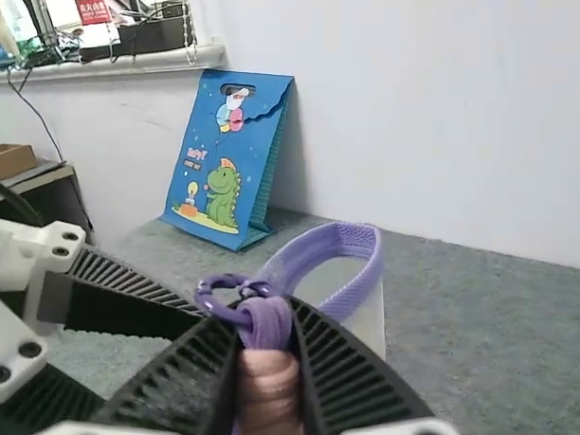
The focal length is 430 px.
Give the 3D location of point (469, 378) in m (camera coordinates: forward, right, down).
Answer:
(0.362, 0.154, 0.138)

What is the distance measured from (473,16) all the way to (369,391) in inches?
18.21

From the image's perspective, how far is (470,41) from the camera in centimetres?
44.9

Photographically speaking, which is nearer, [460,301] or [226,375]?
[226,375]

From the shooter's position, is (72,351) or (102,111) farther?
(102,111)

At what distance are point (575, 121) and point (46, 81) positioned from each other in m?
1.106

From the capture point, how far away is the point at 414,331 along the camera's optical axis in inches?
16.64

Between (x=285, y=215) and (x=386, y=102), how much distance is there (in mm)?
257

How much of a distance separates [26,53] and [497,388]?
142.3 centimetres

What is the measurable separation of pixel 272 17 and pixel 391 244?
350 millimetres

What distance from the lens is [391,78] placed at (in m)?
0.518

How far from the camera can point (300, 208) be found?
709 mm

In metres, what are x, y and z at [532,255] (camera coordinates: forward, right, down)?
(0.497, 0.286, 0.045)

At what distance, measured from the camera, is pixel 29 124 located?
122.3 cm

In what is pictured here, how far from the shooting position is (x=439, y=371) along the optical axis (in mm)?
372

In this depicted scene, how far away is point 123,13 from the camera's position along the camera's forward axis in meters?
0.918

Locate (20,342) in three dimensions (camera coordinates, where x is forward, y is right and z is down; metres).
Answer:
(0.121, -0.075, 0.035)

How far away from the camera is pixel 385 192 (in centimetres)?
59.2

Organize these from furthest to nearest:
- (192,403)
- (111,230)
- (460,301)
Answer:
(111,230) → (460,301) → (192,403)

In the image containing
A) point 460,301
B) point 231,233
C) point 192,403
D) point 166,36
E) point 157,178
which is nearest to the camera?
point 192,403

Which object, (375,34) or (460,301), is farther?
(375,34)

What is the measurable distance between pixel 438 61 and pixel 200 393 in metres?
0.481

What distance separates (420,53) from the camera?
1.595 feet
